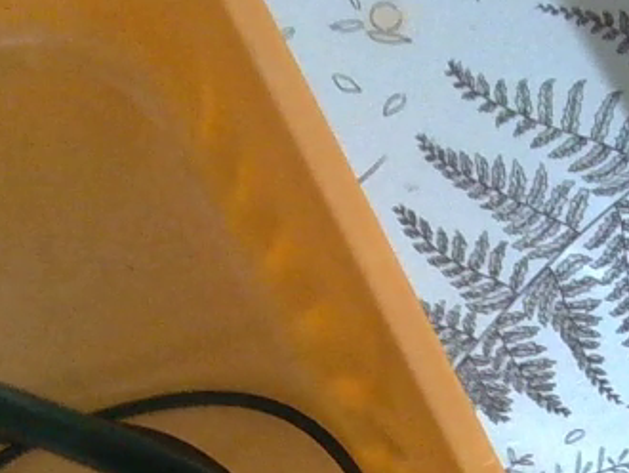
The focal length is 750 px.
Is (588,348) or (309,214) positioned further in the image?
(588,348)

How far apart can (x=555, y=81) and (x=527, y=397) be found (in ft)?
0.252

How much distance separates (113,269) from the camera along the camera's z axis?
16.1 cm

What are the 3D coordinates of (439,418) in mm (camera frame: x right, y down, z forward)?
(17, 25, 100)

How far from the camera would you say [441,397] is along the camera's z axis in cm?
10.0

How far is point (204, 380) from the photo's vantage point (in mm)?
159

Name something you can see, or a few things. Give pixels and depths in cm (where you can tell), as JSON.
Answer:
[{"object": "orange tray", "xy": [23, 107], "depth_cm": 16.4}, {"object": "black cable", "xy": [23, 422]}]

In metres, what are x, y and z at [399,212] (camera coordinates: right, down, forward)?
(0.020, -0.005, 0.173)

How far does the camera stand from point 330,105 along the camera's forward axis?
176 millimetres

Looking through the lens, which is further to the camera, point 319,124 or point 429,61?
point 429,61

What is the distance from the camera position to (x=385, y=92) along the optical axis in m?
0.177

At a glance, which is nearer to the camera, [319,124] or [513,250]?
[319,124]

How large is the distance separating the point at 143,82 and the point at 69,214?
0.032m

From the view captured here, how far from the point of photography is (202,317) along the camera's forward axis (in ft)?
0.526

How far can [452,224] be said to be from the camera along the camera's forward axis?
6.83 inches

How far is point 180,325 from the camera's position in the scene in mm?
160

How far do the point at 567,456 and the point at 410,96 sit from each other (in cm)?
9.2

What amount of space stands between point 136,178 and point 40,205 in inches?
0.82
